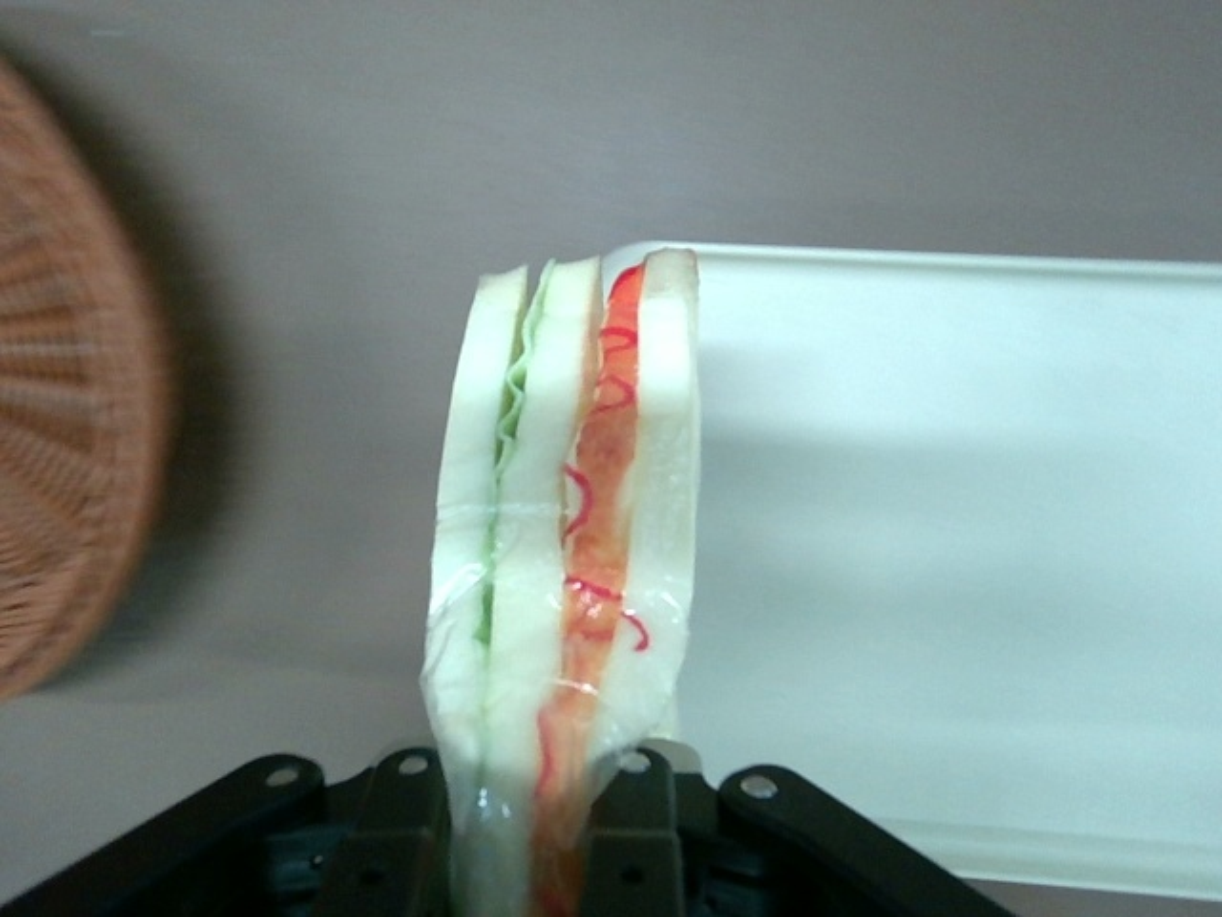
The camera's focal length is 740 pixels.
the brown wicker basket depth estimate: 30.1 cm.
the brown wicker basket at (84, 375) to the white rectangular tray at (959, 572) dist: 37.0 cm.
